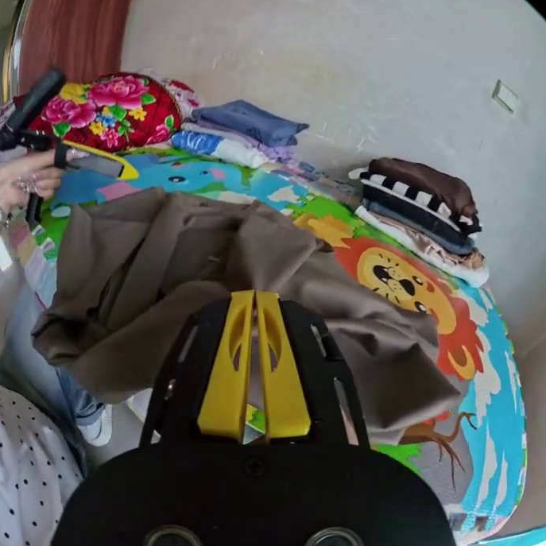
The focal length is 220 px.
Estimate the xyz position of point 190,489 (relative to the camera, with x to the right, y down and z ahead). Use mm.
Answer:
(-18, 48, 33)

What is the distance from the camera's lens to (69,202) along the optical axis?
0.357 metres

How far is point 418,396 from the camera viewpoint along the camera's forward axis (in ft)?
0.564

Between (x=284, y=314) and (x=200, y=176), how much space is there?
0.575 metres

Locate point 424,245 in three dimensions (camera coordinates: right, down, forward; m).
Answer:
(0.401, -0.080, 0.522)

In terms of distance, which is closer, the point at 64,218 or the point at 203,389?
the point at 203,389

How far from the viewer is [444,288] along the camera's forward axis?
0.455m

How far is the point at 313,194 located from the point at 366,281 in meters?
0.385

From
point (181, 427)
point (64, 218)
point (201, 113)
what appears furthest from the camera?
point (201, 113)

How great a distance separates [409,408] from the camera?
0.166m

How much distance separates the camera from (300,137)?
849 millimetres

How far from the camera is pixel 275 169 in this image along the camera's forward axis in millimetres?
767

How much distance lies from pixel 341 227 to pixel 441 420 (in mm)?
436

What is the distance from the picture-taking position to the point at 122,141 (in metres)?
0.597

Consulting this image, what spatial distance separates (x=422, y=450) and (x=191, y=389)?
0.906ft

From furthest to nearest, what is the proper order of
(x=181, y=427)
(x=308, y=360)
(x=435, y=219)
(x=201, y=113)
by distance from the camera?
(x=201, y=113), (x=435, y=219), (x=308, y=360), (x=181, y=427)

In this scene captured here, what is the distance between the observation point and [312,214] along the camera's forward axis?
53.6cm

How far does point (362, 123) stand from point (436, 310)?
0.721 m

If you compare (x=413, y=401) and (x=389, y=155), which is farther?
(x=389, y=155)

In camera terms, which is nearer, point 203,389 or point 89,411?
point 203,389

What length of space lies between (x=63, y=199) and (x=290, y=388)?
60.4 centimetres

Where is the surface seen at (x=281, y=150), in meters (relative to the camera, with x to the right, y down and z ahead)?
(0.038, -0.451, 0.768)

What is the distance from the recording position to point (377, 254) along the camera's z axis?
469 mm
